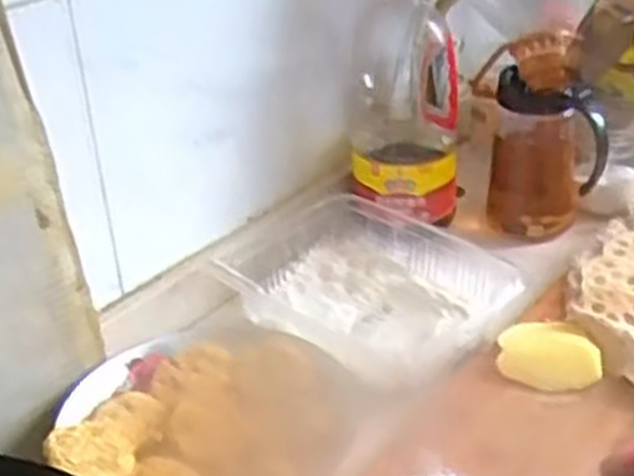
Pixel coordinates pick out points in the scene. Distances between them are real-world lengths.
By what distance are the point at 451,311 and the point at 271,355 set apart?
179 mm

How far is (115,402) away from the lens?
0.687 metres

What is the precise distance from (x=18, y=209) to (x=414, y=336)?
0.334 meters

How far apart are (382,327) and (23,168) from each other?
33.6 centimetres

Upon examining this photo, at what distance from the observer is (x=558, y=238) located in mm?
898

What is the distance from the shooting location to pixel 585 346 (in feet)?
2.404

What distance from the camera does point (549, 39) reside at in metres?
0.825

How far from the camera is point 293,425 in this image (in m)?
0.669

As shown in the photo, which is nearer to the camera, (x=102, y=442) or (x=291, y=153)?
(x=102, y=442)

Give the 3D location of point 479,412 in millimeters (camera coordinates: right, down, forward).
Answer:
(113, 121, 672)

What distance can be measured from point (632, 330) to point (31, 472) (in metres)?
0.470

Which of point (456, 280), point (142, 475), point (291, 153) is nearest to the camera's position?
point (142, 475)

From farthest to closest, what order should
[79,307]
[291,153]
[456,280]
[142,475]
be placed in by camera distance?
[291,153], [456,280], [79,307], [142,475]

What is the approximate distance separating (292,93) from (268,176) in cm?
8.1

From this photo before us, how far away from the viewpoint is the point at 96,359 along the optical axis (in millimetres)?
712

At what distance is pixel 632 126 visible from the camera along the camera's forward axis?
2.943 ft

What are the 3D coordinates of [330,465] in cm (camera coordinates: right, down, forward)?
(0.9, 15.0, 64.7)

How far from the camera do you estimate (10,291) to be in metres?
0.647

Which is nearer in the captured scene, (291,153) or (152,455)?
(152,455)

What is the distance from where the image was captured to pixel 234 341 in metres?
0.727

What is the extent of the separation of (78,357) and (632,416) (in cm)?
39.7

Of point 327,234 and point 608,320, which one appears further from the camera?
point 327,234

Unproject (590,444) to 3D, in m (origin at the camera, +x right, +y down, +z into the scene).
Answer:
(0.189, 0.142, 0.664)
